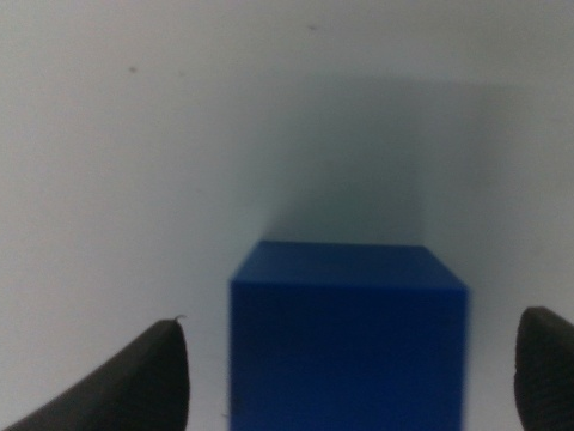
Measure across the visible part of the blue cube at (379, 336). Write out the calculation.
Actual size ≈ 5.3 cm
Edge pixels: (231, 336), (464, 336)
Size in the image = 464 - 231 = 233 px
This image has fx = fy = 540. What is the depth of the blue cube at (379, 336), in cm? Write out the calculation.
Distance = focal length × actual size / size in the image = 540 × 5.3 / 233 = 12.3 cm
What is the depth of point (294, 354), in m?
0.12
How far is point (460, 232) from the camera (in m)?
0.17
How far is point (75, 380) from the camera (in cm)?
17.7
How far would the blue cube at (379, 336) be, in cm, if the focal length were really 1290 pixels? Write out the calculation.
Distance = focal length × actual size / size in the image = 1290 × 5.3 / 233 = 29.3 cm
